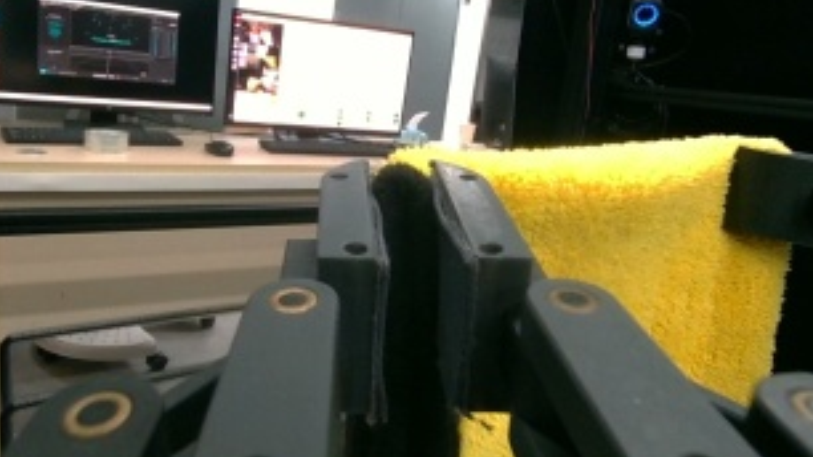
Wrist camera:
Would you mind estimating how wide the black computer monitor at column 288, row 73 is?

Approx. 342 mm

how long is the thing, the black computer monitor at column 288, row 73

Approx. 574 mm

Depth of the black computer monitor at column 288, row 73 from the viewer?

Approx. 1798 mm

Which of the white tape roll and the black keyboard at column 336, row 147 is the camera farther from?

The black keyboard

